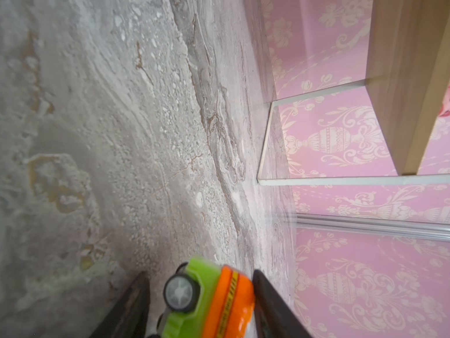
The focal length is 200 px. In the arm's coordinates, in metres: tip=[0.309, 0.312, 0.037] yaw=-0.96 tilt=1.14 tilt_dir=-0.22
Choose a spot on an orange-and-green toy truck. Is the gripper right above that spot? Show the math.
Orange-and-green toy truck: pixel (208, 293)
Going straight down, the gripper lands at: (199, 283)
Offset right in the picture ≈ -0.013 m (as if seen from straight overhead; perspective puts the point's pixel right of the landing spot)
Offset up in the picture ≈ 0.002 m
Picture right, in the arm's axes = (cos(yaw), sin(yaw)) = (cos(-0.96), sin(-0.96)) = (0.574, -0.819)
Picture up, in the arm's axes = (-sin(yaw), cos(yaw)) = (0.819, 0.574)
Move = offset right × picture right + offset up × picture up = -0.013 × (0.574, -0.819) + 0.002 × (0.819, 0.574) = (-0.006, 0.012) m
Goal = tip + move = (0.309, 0.312) + (-0.006, 0.012) = (0.303, 0.324) m
Length of the move = √((-0.006)² + 0.012²) = 0.013 m
Lined up (within 0.02 m)? 0.013 < 0.02, so yes
